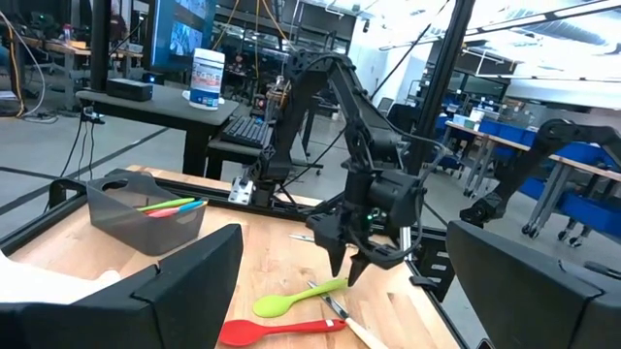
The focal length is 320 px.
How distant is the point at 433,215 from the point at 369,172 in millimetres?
3438

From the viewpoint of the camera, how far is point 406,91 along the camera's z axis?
5.396m

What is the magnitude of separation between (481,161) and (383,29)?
8.941ft

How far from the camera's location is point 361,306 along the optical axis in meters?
0.554

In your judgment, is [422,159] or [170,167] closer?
[422,159]

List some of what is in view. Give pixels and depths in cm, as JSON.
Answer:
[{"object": "green spoon", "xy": [289, 301], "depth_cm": 51.9}]

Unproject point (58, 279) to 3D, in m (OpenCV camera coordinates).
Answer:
(-0.308, 0.124, 0.377)

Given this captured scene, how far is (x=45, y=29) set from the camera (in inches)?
145.94

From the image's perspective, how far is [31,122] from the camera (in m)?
3.413

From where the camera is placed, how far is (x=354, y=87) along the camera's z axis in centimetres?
54.9

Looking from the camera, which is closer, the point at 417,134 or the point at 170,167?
the point at 417,134

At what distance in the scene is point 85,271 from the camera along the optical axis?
1.561ft

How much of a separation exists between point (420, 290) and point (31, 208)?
244.1cm

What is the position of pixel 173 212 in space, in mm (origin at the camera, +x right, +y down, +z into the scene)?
(-235, 59, 526)

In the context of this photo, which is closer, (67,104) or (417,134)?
(417,134)

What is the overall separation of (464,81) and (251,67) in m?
3.730

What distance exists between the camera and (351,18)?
5291 mm

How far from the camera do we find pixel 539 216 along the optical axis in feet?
11.922
